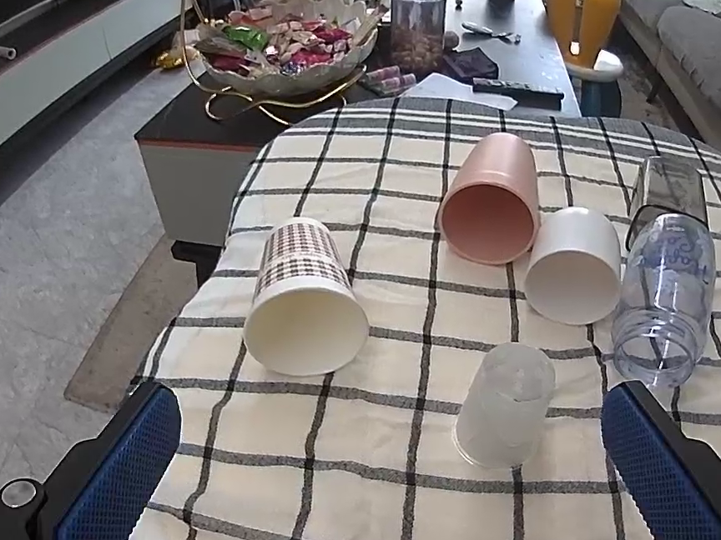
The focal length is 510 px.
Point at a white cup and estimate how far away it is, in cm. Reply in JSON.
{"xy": [572, 264], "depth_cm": 31.8}
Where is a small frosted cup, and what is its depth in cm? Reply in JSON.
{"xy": [506, 404], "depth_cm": 23.7}
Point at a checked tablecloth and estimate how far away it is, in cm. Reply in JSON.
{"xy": [380, 526], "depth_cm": 24.0}
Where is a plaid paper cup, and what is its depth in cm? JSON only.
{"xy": [304, 297], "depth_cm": 27.9}
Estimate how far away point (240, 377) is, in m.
0.31
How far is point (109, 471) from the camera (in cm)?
7.2
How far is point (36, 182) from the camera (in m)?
1.34
